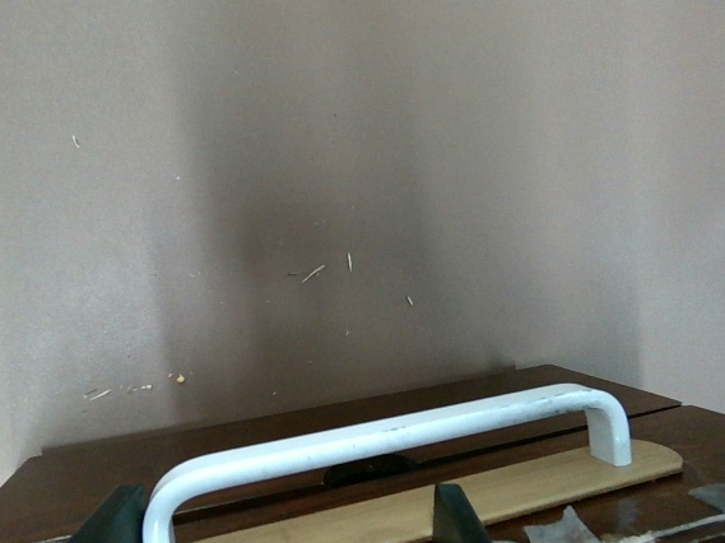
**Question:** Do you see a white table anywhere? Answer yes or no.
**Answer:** no

**Question:** Where in the image do you see the white handle, and how far from the camera (in mm)? It may not be in the frame, in which case answer 'none'.
**Answer:** (381, 440), 155 millimetres

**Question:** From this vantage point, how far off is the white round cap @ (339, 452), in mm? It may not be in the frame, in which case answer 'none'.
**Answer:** none

